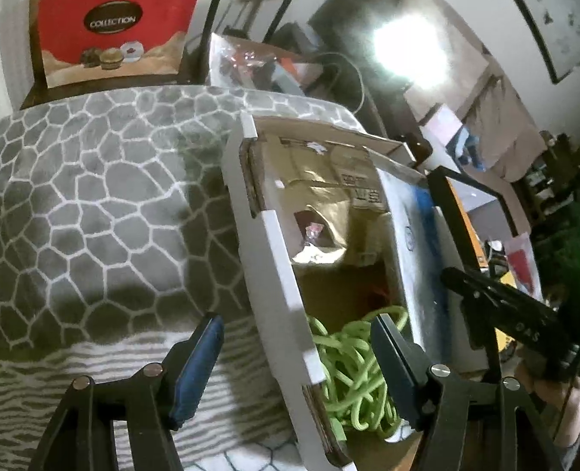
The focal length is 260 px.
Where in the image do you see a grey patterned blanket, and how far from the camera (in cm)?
[83, 187], 15.3 cm

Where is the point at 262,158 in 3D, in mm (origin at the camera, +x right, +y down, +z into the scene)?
(-18, -50, 164)

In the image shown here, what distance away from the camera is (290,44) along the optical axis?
78.5 centimetres

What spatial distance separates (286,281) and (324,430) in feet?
0.269

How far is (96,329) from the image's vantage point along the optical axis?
0.125 m

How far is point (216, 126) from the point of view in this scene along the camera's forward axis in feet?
0.743

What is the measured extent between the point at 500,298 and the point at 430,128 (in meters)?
0.855

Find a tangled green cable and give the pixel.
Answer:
[350, 372]

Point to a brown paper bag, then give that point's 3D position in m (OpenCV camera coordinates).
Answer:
[320,187], at (0.019, -0.031, 0.165)

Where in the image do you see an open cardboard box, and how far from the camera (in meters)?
(272, 247), 0.130 meters

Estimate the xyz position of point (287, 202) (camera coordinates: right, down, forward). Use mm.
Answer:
(-2, -19, 153)

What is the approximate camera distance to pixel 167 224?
6.82 inches

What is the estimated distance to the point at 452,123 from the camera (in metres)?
0.775

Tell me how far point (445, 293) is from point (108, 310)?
259 millimetres

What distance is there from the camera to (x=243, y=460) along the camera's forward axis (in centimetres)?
12.4

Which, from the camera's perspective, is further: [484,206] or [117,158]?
[484,206]

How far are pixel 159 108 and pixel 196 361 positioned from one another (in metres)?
0.226

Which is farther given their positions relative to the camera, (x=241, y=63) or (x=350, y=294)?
(x=241, y=63)

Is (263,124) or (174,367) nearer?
(174,367)

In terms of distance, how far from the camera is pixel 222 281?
6.89 inches

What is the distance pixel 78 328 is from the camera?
11.9 centimetres
